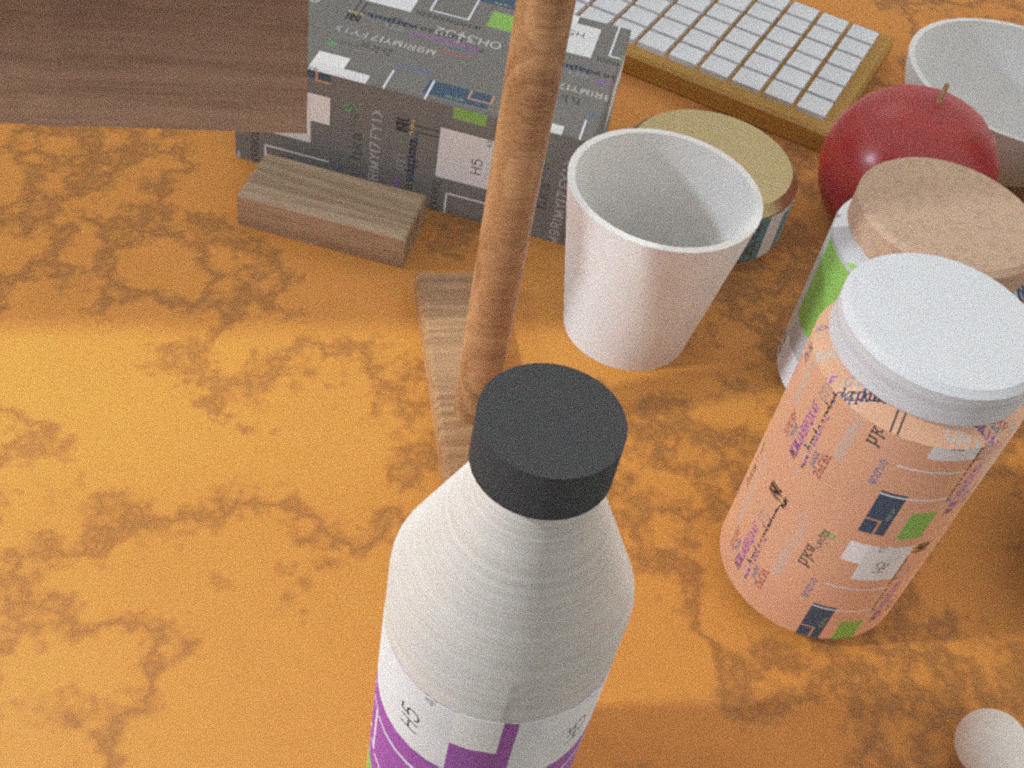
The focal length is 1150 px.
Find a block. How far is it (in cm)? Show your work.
Location: (332, 210)
Endpoints: (243, 186), (418, 233)
Size in pixels = sqrt((418 - 243)**2 + (233 - 186)**2) = 181 px
True size ~ 8.0 cm
Distance from the camera = focal length * true size / size in pixels = 1150 * 8.0 / 181 = 50.8 cm
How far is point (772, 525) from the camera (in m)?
0.383
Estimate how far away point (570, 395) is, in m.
0.230
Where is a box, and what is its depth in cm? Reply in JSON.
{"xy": [437, 100], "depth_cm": 50.1}
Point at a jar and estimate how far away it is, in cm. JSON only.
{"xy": [876, 442], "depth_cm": 33.4}
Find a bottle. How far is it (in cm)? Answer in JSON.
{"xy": [508, 585], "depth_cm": 23.5}
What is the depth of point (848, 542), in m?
0.365
